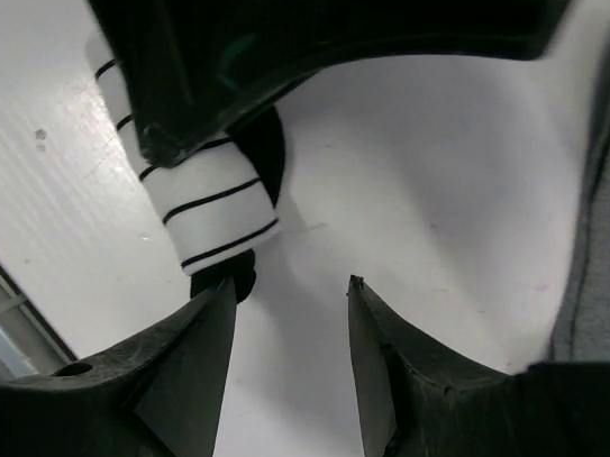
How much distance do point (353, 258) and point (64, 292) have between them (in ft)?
0.395

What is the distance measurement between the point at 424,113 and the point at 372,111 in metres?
0.021

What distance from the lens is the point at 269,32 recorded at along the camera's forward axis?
9.3cm

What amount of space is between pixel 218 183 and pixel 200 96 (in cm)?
3.4

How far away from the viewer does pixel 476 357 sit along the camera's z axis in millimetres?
196

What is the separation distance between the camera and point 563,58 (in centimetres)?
17.8

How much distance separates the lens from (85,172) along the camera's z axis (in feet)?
0.572

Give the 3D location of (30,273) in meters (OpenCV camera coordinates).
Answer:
(-0.112, 0.018, 0.179)

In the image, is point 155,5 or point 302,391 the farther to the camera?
point 302,391

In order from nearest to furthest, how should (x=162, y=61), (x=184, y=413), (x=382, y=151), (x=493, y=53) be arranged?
(x=493, y=53)
(x=184, y=413)
(x=162, y=61)
(x=382, y=151)

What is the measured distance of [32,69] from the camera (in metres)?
0.168

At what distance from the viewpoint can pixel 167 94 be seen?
12.2 cm

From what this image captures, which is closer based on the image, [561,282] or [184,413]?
[184,413]

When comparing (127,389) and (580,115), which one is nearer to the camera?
(127,389)

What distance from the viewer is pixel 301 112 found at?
17.6 centimetres

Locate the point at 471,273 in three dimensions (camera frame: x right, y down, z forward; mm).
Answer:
(72, 19, 189)

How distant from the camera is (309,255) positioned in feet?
0.605

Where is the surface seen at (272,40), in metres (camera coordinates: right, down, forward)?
(-0.007, -0.039, 0.093)

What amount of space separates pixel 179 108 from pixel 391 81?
0.091 metres

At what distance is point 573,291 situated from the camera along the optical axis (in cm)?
19.1

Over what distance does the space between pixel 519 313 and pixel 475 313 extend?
0.066 ft

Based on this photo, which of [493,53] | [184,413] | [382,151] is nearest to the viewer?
[493,53]

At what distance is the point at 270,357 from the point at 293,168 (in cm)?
8.1
